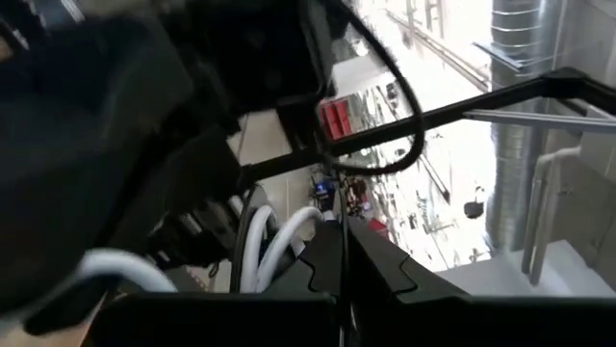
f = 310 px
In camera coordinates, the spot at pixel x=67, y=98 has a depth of 8.5 cm.
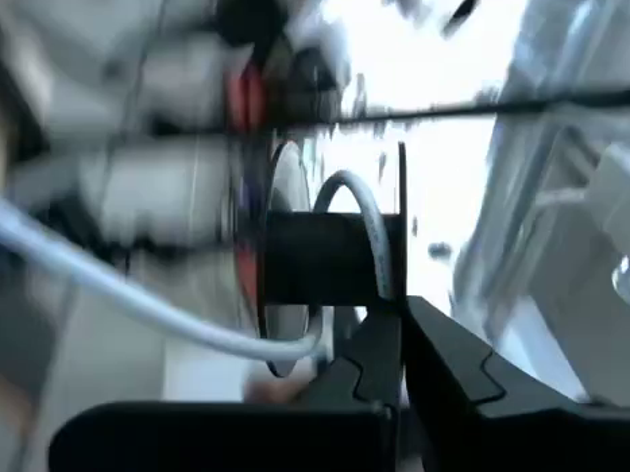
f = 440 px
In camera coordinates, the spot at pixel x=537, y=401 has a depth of 5.4 cm.
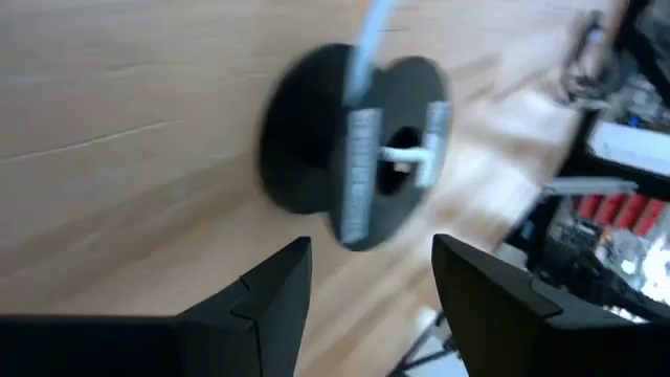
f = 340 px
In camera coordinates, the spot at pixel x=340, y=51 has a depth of 12.4 cm.
